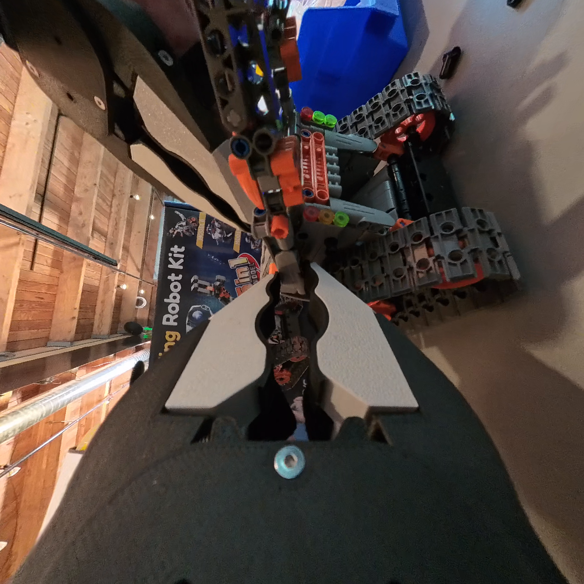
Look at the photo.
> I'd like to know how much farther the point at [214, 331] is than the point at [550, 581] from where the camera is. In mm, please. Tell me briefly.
The point at [214, 331] sits 47 mm further back.
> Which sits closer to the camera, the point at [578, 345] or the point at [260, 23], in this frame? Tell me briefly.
The point at [260, 23].
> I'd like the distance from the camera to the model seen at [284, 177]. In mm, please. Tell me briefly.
Its depth is about 89 mm.
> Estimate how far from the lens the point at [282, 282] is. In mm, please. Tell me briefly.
138 mm from the camera.
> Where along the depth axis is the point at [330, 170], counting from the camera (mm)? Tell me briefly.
Approximately 142 mm.
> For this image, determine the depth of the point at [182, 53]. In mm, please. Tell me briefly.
Roughly 117 mm from the viewpoint.
